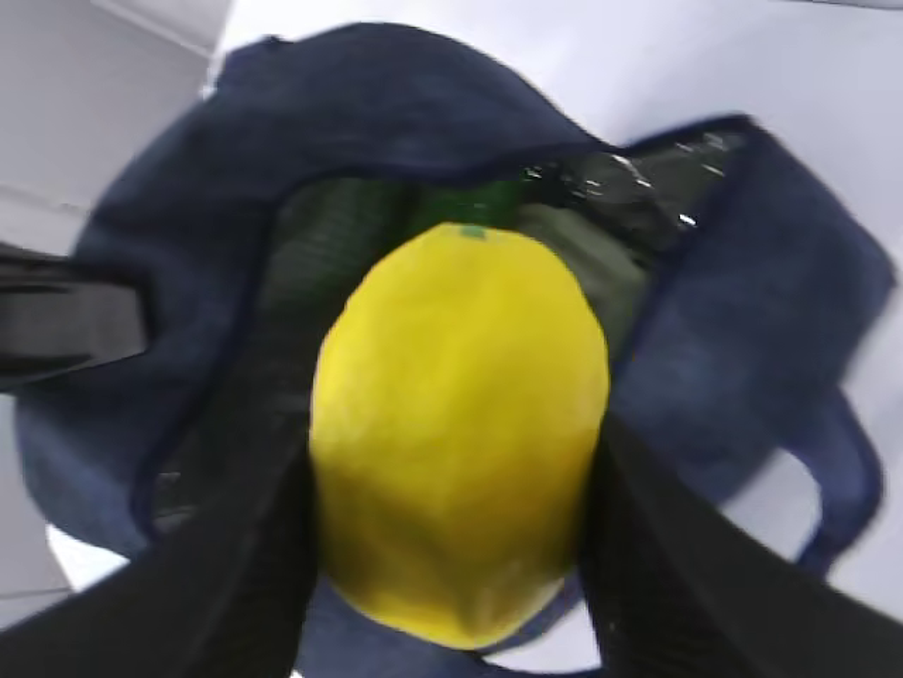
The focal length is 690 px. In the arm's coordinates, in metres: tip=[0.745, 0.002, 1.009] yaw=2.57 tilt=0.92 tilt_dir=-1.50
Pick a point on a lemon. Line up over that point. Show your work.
Lemon: at (460, 425)
Spot straight below the gripper: (767, 480)
Gap right in the picture ≈ 0.020 m (measured parallel to the ground, though from here the point appears left of the landing spot)
Gap up in the picture ≈ 0.002 m
Picture right, in the arm's axes = (cos(yaw), sin(yaw)) = (cos(2.57), sin(2.57)) = (-0.841, 0.541)
Picture up, in the arm's axes = (-sin(yaw), cos(yaw)) = (-0.541, -0.841)
Move = gap right × picture right + gap up × picture up = 0.020 × (-0.841, 0.541) + 0.002 × (-0.541, -0.841) = (-0.018, 0.009) m
New position = tip + move = (0.745, 0.002) + (-0.018, 0.009) = (0.727, 0.011) m
Distance to move = √((-0.018)² + 0.009²) = 0.02012 m
Already lined up (within 0.02 m)? 0.02012 ≥ 0.02, so no
